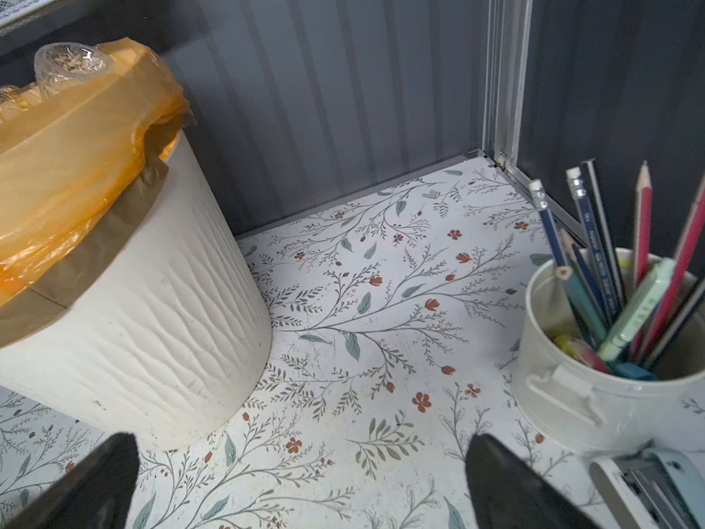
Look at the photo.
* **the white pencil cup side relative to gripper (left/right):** right
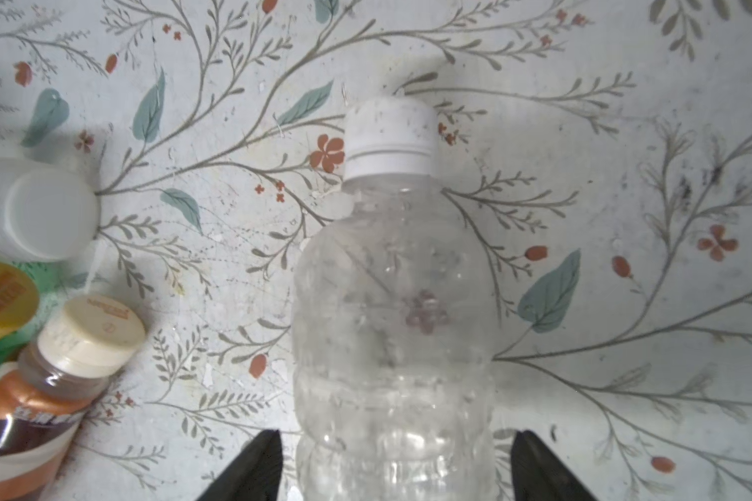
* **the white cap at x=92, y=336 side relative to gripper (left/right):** left
